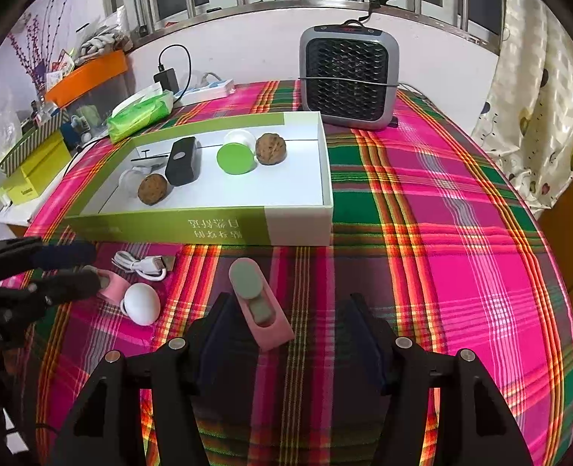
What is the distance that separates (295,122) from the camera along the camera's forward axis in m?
0.223

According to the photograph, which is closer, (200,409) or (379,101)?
(200,409)

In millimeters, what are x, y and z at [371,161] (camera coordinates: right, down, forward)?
(83, -71, 211)

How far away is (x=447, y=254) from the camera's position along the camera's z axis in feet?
0.449

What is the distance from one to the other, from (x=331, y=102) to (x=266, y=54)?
0.358m

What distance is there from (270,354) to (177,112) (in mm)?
464

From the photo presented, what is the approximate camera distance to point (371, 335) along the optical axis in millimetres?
80

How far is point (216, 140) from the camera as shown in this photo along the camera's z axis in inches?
9.53

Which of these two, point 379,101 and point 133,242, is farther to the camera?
point 379,101

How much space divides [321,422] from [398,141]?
0.281 meters

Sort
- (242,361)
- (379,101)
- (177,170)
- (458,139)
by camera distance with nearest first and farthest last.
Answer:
(242,361), (177,170), (379,101), (458,139)

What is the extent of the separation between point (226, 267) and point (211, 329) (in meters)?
0.064

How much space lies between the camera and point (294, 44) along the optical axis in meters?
0.412

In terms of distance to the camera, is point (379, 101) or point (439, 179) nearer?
point (439, 179)

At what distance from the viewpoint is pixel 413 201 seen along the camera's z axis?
0.565 feet

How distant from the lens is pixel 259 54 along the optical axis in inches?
17.32

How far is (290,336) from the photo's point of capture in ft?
0.351

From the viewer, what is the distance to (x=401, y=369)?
0.061 meters

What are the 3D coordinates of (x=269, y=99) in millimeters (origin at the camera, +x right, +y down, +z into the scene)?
(-29, -236, 362)

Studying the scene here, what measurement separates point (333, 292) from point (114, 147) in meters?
0.439

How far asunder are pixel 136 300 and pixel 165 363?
0.065 m

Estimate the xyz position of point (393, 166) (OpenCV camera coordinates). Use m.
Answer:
(0.106, -0.066, 0.205)

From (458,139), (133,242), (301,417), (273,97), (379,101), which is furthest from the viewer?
(273,97)
